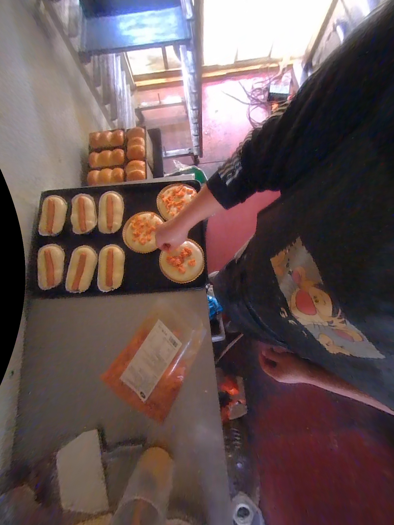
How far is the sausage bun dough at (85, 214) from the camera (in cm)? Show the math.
Edge pixels: (83, 193), (83, 234)
Actual size ≈ 14.6 cm
Size in the image = 234 - 193 = 41 px
Focal length ≈ 170 px
Distance from the camera = focal length × actual size / size in the image = 170 × 14.6 / 41 = 60.5 cm
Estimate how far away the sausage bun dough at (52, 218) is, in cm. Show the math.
Edge pixels: (56, 195), (49, 236)
Actual size ≈ 15.2 cm
Size in the image = √((56 - 49)² + (236 - 195)²) = 42 px
Distance from the camera = focal length × actual size / size in the image = 170 × 15.2 / 42 = 61.5 cm
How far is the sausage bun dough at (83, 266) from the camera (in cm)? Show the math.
Edge pixels: (87, 246), (74, 293)
Actual size ≈ 16.4 cm
Size in the image = √((87 - 74)² + (293 - 246)²) = 49 px
Distance from the camera = focal length × actual size / size in the image = 170 × 16.4 / 49 = 56.9 cm
